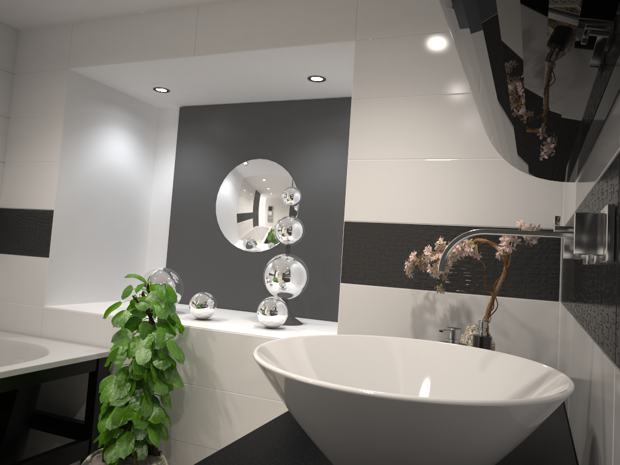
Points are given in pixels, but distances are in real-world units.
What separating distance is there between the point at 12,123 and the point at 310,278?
2080mm

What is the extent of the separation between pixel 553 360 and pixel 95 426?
7.21 ft

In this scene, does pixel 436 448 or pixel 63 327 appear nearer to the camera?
pixel 436 448

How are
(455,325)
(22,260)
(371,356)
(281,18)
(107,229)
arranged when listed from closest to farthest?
(371,356)
(455,325)
(281,18)
(22,260)
(107,229)

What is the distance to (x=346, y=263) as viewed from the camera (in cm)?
240

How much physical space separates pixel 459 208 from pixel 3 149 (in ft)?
9.04

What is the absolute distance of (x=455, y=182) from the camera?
7.40ft

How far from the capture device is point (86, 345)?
2.90 m

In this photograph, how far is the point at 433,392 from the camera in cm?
114

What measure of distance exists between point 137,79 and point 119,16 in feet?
1.25

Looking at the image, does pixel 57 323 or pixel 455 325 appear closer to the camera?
pixel 455 325

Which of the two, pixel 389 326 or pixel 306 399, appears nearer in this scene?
pixel 306 399

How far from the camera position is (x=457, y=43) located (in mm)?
828

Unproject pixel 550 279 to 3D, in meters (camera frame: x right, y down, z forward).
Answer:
(0.93, 0.25, 2.08)

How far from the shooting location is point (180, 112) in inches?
151

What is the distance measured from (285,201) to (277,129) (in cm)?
68

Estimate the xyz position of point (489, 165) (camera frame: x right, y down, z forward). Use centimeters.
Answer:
(74, -20, 221)

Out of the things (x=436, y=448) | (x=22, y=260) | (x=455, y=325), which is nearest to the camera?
(x=436, y=448)

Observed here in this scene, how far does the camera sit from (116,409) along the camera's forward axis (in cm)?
232

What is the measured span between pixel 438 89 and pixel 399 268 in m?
0.79

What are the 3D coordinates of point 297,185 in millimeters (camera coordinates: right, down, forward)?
(-80, -188, 3439)

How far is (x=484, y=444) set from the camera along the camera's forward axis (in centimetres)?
77

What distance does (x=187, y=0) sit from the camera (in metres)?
2.81
